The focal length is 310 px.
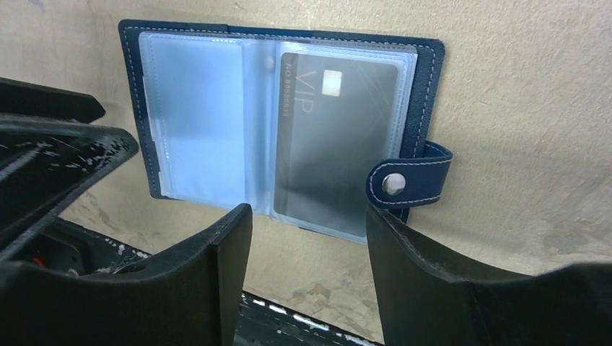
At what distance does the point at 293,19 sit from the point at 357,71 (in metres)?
0.041

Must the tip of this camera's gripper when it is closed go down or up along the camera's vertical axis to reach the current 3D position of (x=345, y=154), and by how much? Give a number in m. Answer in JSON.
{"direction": "up", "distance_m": 0.027}

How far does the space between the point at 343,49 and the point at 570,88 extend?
0.090 metres

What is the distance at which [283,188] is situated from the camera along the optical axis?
170 mm

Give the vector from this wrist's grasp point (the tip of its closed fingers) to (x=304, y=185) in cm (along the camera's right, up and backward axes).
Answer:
(-0.2, 1.1, -1.6)

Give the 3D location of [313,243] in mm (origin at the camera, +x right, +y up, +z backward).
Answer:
(1, -39, -190)

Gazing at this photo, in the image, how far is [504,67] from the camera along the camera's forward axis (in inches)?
4.86

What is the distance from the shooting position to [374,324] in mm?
196

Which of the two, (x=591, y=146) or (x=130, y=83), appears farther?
(x=130, y=83)

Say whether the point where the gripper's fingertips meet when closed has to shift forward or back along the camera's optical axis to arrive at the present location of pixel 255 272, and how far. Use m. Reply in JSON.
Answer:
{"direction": "forward", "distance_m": 0.068}

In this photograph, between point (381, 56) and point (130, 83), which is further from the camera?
point (130, 83)

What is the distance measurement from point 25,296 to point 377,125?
0.420 ft

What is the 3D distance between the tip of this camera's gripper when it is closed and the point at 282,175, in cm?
2.8

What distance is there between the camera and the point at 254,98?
15.6 centimetres

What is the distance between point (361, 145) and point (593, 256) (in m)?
0.113

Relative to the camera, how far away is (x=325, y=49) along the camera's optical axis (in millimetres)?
137

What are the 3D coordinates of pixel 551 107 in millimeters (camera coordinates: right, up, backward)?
(95, 28, -123)

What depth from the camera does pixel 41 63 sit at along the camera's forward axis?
0.712ft

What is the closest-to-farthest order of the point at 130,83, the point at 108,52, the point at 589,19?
the point at 589,19 → the point at 130,83 → the point at 108,52

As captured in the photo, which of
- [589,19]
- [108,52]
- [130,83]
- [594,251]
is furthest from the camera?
[108,52]

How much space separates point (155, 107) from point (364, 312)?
0.172 meters

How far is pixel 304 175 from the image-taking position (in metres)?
0.163

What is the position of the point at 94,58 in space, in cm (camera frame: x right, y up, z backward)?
(-13.9, 7.7, -19.8)

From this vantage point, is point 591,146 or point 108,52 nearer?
point 591,146

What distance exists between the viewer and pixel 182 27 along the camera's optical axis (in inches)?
6.02

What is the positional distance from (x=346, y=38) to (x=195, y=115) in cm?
8.7

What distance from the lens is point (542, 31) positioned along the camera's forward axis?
115 millimetres
